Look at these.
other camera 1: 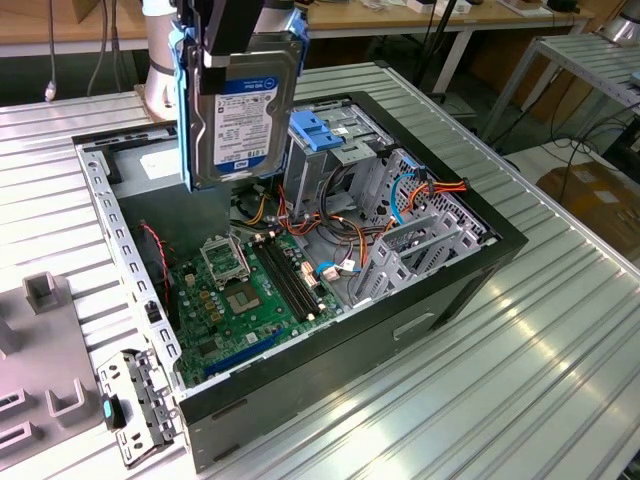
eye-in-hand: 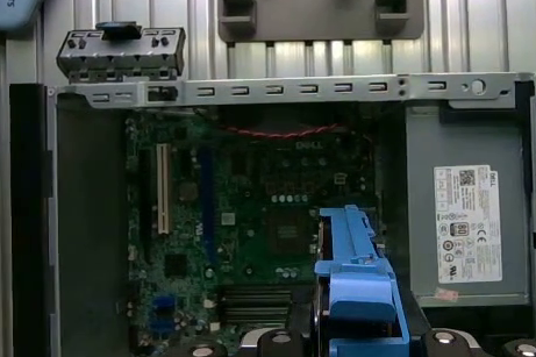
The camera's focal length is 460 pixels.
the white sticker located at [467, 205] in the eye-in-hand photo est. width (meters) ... 0.043
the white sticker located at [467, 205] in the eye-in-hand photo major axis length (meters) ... 0.077
